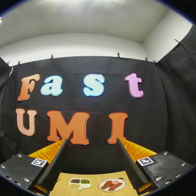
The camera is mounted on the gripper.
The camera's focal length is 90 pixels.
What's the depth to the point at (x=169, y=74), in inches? Roughly 29.4 inches from the viewpoint.
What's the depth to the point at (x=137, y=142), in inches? Roughly 26.2 inches from the viewpoint.
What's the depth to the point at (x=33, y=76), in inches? Roughly 35.2 inches from the viewpoint.
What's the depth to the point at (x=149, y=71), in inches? Roughly 35.7 inches from the viewpoint.
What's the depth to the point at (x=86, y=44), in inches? Roughly 56.7 inches from the viewpoint.
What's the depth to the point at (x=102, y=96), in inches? Roughly 31.6 inches from the viewpoint.
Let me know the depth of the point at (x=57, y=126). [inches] It's 27.7 inches away.
